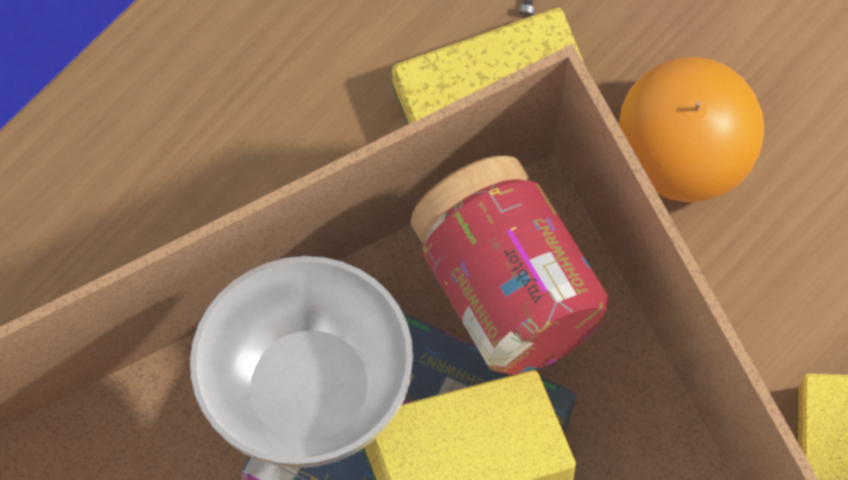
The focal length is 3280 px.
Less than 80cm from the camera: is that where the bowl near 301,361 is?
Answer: No
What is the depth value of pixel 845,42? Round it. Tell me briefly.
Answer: The camera is 185cm from pixel 845,42.
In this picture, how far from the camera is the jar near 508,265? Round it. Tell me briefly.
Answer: 165cm, roughly.
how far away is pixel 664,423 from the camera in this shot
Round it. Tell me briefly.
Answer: Pixel 664,423 sits about 179cm away.
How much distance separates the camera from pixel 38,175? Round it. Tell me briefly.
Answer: I'd estimate 183cm.
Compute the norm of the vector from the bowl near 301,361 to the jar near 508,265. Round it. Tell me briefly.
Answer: It's about 12cm.
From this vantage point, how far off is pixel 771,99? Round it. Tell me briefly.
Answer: Looks like 184cm.
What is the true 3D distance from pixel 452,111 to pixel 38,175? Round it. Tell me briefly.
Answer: Looks like 29cm.
